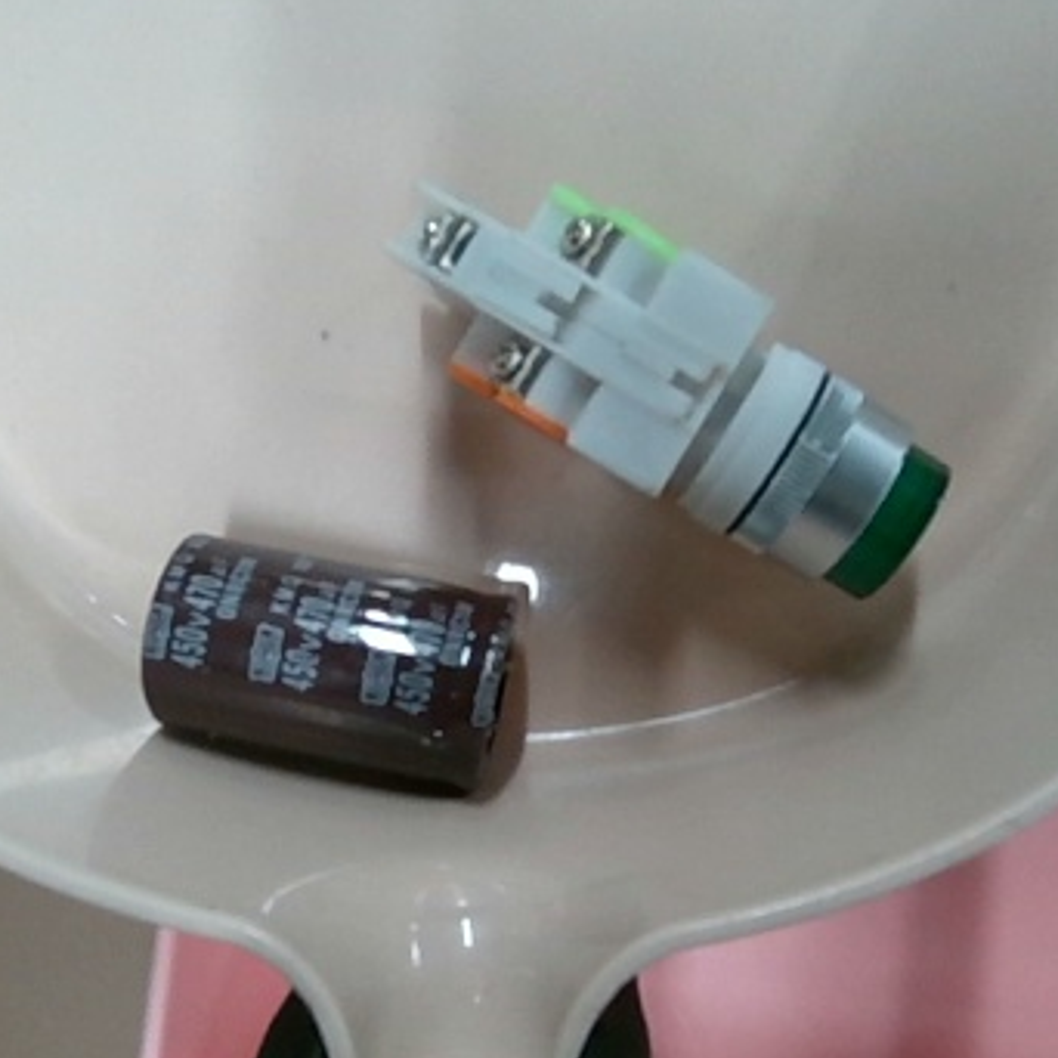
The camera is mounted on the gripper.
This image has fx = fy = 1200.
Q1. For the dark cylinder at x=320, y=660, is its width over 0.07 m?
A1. No

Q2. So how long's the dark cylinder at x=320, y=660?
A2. Approximately 0.054 m

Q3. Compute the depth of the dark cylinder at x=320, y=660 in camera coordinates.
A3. Approximately 0.175 m

